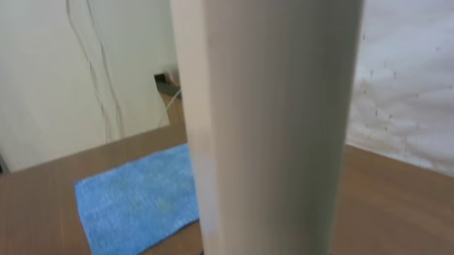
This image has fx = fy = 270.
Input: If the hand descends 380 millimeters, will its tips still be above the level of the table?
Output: no
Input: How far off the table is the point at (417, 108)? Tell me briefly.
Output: Measured up from the table, the point at (417, 108) is at 96 millimeters.
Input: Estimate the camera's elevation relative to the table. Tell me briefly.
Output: The camera is 256 millimeters above the table.
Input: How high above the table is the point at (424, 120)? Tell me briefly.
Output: Measured up from the table, the point at (424, 120) is at 78 millimeters.
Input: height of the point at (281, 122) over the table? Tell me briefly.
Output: Measured up from the table, the point at (281, 122) is at 240 millimeters.
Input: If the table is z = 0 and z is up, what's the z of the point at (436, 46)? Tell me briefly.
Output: Measured up from the table, the point at (436, 46) is at 189 millimeters.
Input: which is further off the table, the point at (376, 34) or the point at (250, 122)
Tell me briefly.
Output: Of the point at (376, 34) and the point at (250, 122), the point at (250, 122) is higher.
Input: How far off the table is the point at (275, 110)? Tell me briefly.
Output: Relative to the table, the height of the point at (275, 110) is 242 millimeters.
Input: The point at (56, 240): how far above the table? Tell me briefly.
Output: Relative to the table, the height of the point at (56, 240) is 0 millimeters.
